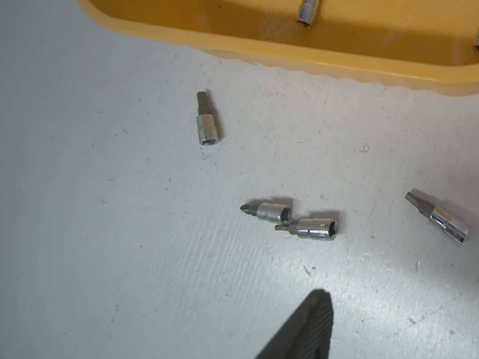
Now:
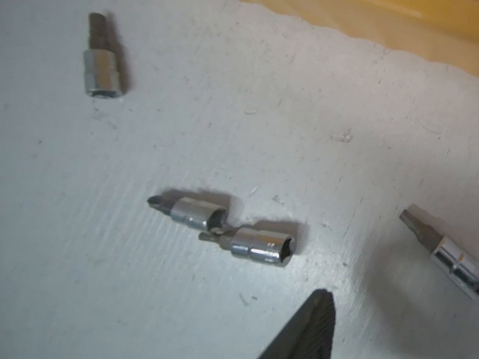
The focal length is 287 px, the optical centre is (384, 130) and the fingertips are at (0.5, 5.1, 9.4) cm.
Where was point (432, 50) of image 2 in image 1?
[415, 85]
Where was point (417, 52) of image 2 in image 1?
[405, 86]
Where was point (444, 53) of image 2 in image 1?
[420, 83]
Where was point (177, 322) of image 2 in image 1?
[264, 290]
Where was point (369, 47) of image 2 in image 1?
[374, 87]
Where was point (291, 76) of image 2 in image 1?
[325, 113]
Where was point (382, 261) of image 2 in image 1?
[397, 231]
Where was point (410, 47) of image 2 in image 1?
[401, 84]
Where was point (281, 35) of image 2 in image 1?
[316, 87]
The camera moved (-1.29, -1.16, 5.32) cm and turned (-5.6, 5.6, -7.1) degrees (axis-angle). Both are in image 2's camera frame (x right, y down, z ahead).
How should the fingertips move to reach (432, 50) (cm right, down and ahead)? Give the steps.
Same point in image 1: (415, 85)
Lens distortion: small
With the camera's turn undone = (415, 85) rotated by (5.6, -5.6, 7.1) degrees = (394, 59)
Parallax in x = 394 - 432 = -38 px
Pixels from centre = 394 - 384 = 10 px
Depth = (focal length * move right - pixels from centre * move ahead) / parallax = (287 * (-1.29) - 10 * 5.32) / (-38) = (-370.23 - 53.2) / (-38) = -423.43 / (-38) = 11.1 cm
Right of the camera: about 1.9 cm
Down from the camera: about -2.9 cm
From the fingertips = (right, down, depth) - fingertips = (1.9, -2.9, 11.1) - (0.5, 5.1, 9.4) = (1.4, -8.0, 1.7) cm
Is that point where the fingertips would close? no
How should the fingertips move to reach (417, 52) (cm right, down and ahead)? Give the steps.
Same point in image 1: (405, 86)
Lens distortion: small
With the camera's turn undone = (405, 86) rotated by (5.6, -5.6, 7.1) degrees = (384, 58)
Parallax in x = 384 - 417 = -33 px
Pixels from centre = 384 - 384 = 0 px
Depth = (focal length * move right - pixels from centre * move ahead) / parallax = (287 * (-1.29) - 0 * 5.32) / (-33) = (-370.23 - 0) / (-33) = -370.23 / (-33) = 11.2 cm
Right of the camera: about 1.3 cm
Down from the camera: about -2.8 cm
From the fingertips = (right, down, depth) - fingertips = (1.3, -2.8, 11.2) - (0.5, 5.1, 9.4) = (0.8, -7.9, 1.8) cm
Is that point where the fingertips would close? no
